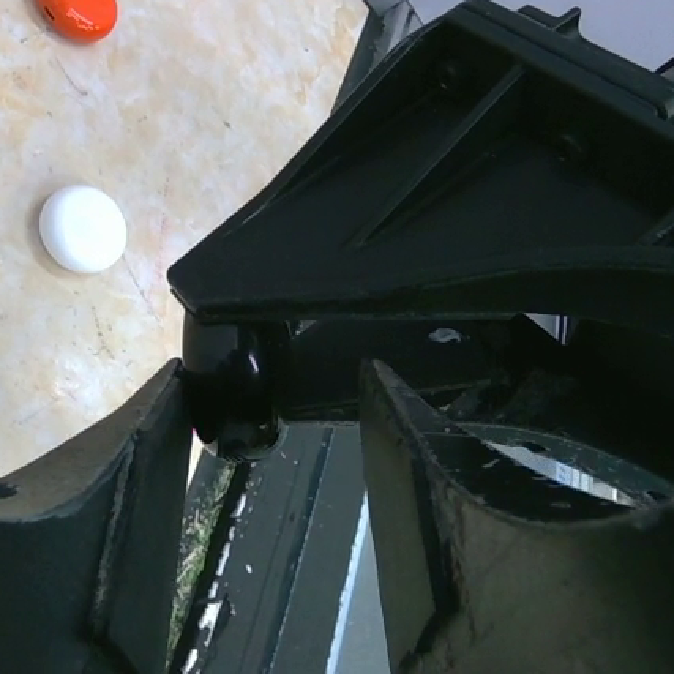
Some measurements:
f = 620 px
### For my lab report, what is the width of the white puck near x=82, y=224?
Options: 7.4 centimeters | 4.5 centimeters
4.5 centimeters

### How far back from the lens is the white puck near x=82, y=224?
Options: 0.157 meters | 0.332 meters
0.332 meters

